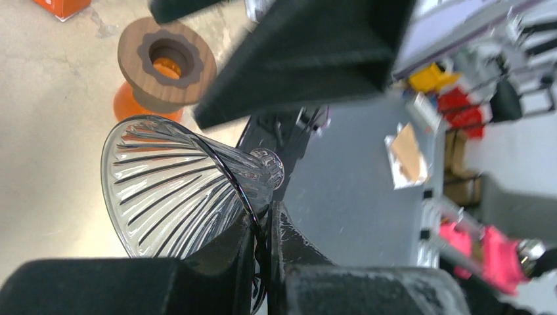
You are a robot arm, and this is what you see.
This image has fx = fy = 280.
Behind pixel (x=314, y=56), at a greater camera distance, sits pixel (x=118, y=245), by 24.1 centimeters.
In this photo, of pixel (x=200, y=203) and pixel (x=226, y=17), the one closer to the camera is pixel (x=200, y=203).
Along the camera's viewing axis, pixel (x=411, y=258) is 65.3 centimeters out.
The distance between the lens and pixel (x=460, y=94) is 253.0 centimeters.
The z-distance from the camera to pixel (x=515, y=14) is 54.5 centimeters.
